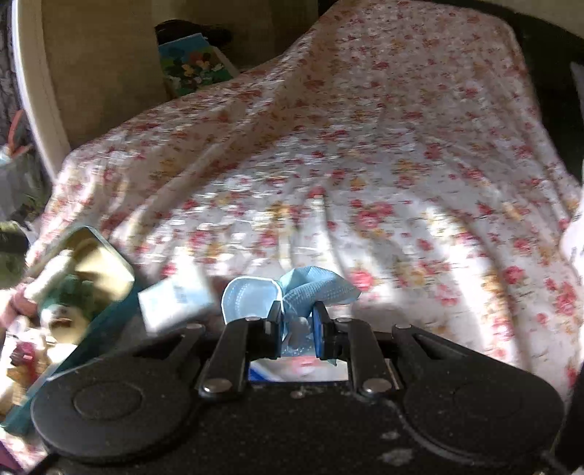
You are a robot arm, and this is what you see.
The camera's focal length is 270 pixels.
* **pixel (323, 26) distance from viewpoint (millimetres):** 648
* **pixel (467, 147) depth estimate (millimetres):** 412
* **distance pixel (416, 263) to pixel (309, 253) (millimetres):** 108
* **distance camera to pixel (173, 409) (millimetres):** 45
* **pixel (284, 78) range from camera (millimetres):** 517
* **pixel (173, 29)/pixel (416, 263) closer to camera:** pixel (416, 263)
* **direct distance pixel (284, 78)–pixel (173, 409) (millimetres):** 612
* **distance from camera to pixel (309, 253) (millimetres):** 277
